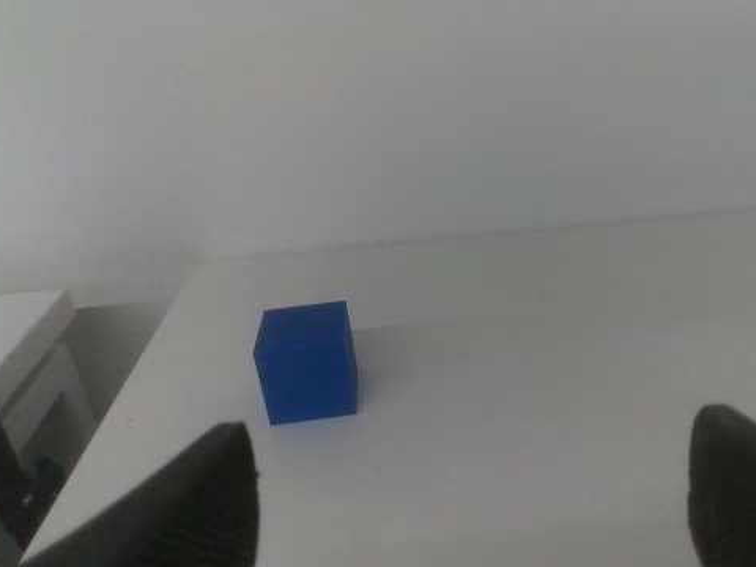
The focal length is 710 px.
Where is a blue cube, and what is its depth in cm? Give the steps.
Location: (304, 353)
Endpoints: (297, 307), (312, 418)
Size in pixels = √((312 - 297)² + (418 - 307)²) = 112 px
Physical size ≈ 6.8 cm
Distance from the camera = focal length · physical size / size in pixels = 710 · 6.8 / 112 = 43.1 cm
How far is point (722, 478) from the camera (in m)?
0.104
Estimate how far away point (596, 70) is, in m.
0.579
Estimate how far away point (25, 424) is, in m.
0.552
